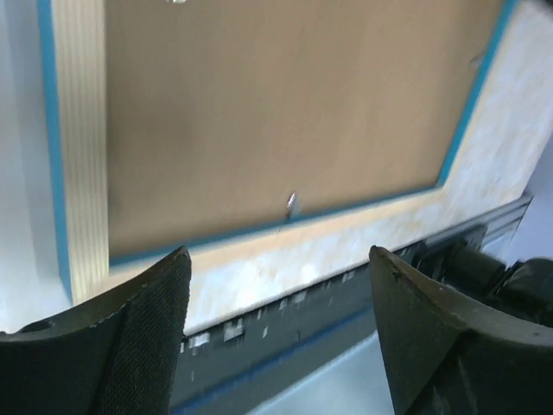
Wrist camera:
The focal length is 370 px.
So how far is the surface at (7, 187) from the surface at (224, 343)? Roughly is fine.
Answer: ~18 centimeters.
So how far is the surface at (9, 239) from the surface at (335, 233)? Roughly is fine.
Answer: ~22 centimeters.
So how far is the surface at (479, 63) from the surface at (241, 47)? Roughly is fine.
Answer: ~26 centimeters.
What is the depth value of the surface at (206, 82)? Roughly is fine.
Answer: ~17 centimeters.
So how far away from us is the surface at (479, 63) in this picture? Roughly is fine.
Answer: ~33 centimeters.
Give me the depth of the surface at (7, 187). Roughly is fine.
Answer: ~14 centimeters.
